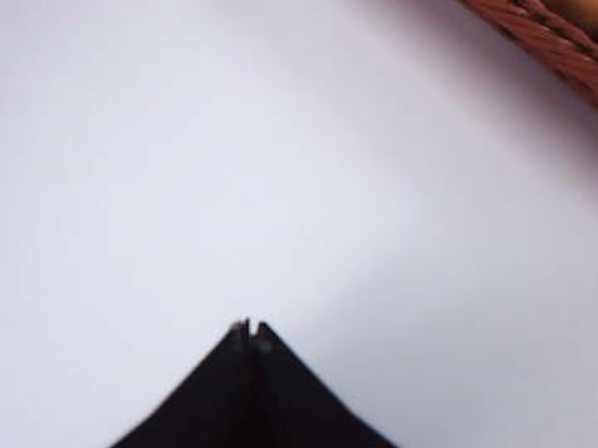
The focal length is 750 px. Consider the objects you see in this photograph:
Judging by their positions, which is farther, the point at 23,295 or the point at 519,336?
the point at 23,295

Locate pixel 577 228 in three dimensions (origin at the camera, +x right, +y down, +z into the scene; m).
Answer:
(0.116, 0.001, 0.322)

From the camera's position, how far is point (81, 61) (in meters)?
0.42

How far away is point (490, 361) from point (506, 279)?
3.6cm

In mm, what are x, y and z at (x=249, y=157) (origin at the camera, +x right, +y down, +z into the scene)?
(-24, -33, 368)

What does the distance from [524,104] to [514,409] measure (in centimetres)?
14.3

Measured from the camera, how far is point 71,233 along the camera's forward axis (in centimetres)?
36.5

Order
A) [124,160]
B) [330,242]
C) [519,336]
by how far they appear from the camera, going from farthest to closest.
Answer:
[124,160]
[330,242]
[519,336]

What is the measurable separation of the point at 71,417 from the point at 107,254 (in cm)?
7.7

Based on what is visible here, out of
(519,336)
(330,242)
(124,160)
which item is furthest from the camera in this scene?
(124,160)

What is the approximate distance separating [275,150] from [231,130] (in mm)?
28

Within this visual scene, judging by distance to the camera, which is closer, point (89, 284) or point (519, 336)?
point (519, 336)

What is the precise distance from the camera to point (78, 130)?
0.40 m

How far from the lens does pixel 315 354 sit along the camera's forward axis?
0.32 metres

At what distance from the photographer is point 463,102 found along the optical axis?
1.186 ft

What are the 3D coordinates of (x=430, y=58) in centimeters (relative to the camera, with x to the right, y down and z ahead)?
(6.6, -8.3, 37.8)

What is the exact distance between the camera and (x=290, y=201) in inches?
13.87

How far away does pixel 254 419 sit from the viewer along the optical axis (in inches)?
4.43

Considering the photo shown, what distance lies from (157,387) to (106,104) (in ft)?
0.54

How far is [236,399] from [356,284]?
0.22m

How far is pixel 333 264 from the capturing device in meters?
0.33

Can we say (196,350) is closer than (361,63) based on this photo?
Yes

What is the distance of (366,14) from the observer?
1.309ft
